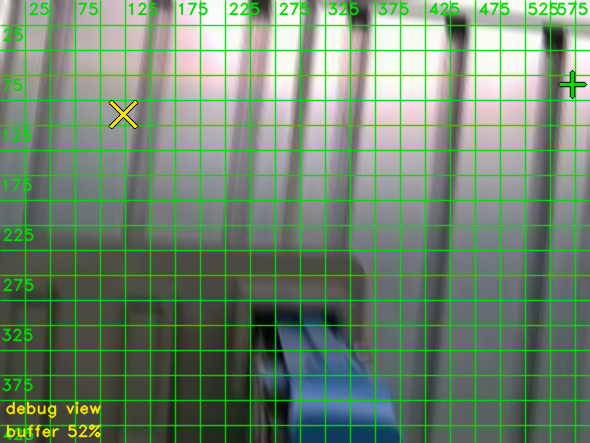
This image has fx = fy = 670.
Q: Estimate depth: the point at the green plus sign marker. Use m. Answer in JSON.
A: {"result_m": 0.267}
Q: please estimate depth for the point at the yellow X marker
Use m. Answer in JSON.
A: {"result_m": 0.257}
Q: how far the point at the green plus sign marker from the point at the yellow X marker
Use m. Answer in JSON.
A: {"result_m": 0.179}
